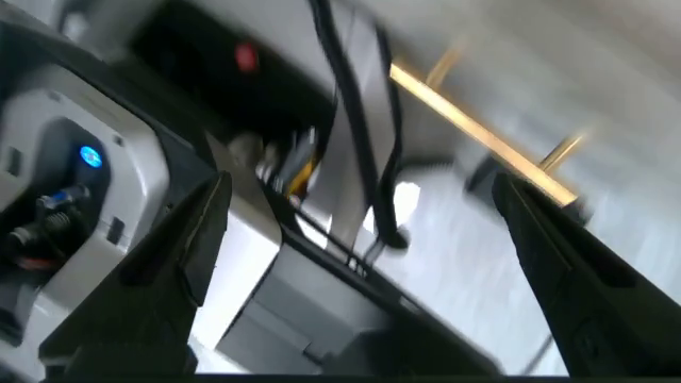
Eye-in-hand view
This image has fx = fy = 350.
Determine whether the spot at (314, 338) is located at a distance greater than 19 centimetres from the camera. Reply YES or NO.
=> YES.
Determine whether the spot at (312, 243) is located at a distance greater than 50 centimetres from the camera. Reply YES or NO.
=> NO.
Determine whether the spot at (137, 320) is located at a distance greater than 3 centimetres from the camera. Reply YES or NO.
=> YES.
Determine whether the spot at (131, 269) is located at a distance greater than 6 centimetres from the camera. Reply YES or NO.
=> YES.
Determine whether the spot at (392, 296) is located at a distance greater than 60 centimetres from the camera. Reply YES or NO.
=> NO.
Determine whether the spot at (442, 344) is located at a distance greater than 20 centimetres from the camera. Reply YES or NO.
=> YES.
What distance separates the spot at (245, 256) from the camera?
=> 24.7 centimetres.
